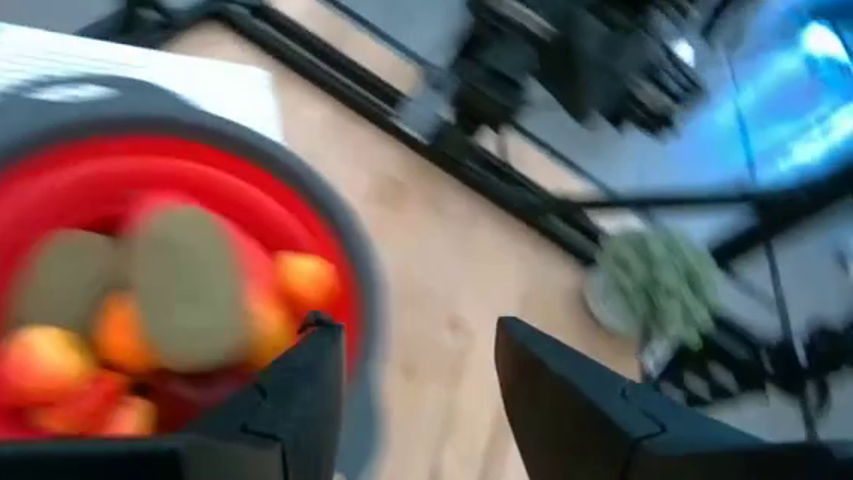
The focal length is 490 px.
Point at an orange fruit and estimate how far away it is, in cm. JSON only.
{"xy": [121, 347], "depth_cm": 21.8}
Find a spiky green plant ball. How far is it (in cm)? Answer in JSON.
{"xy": [660, 271], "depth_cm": 54.4}
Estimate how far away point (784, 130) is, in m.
3.620
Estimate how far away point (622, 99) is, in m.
0.401
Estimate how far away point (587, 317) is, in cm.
63.6
